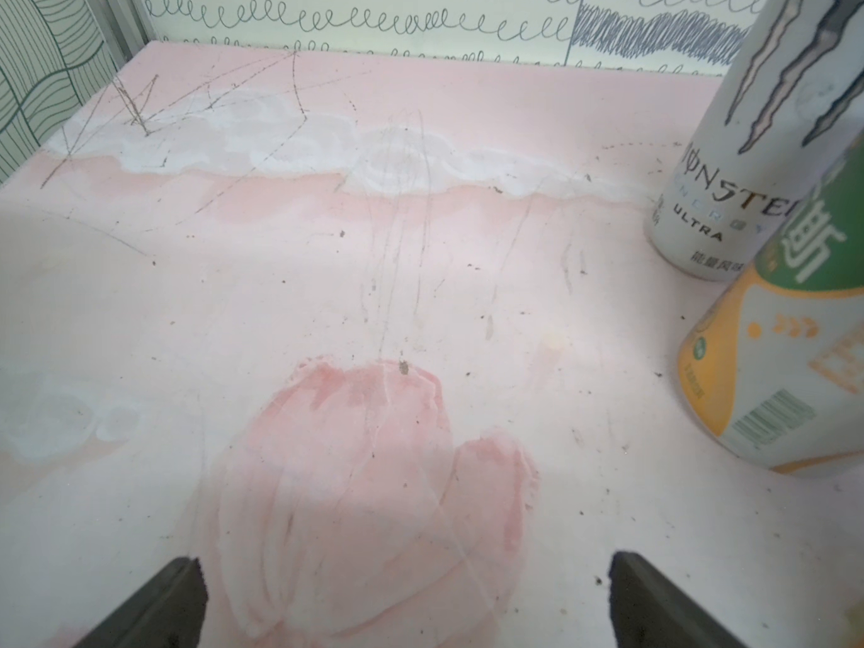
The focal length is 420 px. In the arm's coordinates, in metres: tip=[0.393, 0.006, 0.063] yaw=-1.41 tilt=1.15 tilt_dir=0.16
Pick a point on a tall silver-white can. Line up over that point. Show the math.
Tall silver-white can: pixel (851, 36)
Going straight down, the gripper lands at: (408, 615)
Offset right in the picture: about 0.139 m
Offset up in the picture: about 0.127 m
Picture right, in the arm's axes = (cos(yaw), sin(yaw)) = (cos(-1.41), sin(-1.41)) = (0.160, -0.987)
Picture up, in the arm's axes = (-sin(yaw), cos(yaw)) = (0.987, 0.160)
Move = offset right * picture right + offset up * picture up = 0.139 * (0.160, -0.987) + 0.127 * (0.987, 0.160) = (0.148, -0.117) m
Goal = tip + move = (0.393, 0.006) + (0.148, -0.117) = (0.541, -0.111) m
Length of the move = sqrt(0.148^2 + (-0.117)^2) = 0.189 m
Lined up already (within 0.02 m)? 0.189 >= 0.02, so no
